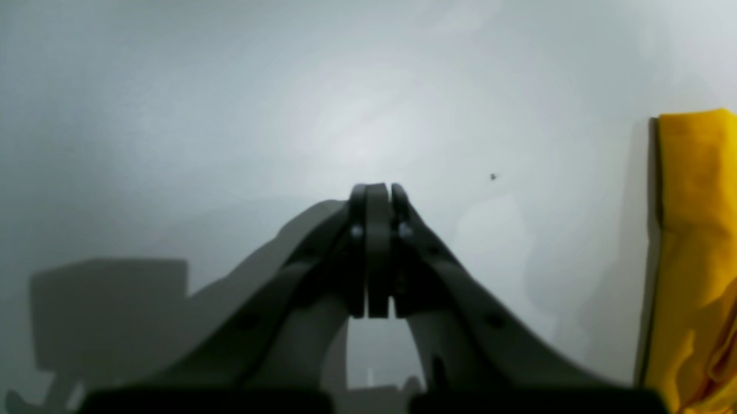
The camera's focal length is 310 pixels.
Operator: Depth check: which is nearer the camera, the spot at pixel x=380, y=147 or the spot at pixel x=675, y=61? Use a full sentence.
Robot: Depth-wise, of the spot at pixel x=380, y=147 and the spot at pixel x=675, y=61, the nearer is the spot at pixel x=380, y=147.
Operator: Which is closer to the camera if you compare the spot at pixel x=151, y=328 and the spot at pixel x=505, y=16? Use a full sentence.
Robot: Comparing how far the spot at pixel x=151, y=328 and the spot at pixel x=505, y=16 are from the camera, the nearer is the spot at pixel x=151, y=328.
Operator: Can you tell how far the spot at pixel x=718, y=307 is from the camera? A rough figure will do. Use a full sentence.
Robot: The depth of the spot at pixel x=718, y=307 is 156 mm.
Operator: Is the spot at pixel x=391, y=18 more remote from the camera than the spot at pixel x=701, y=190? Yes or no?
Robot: no
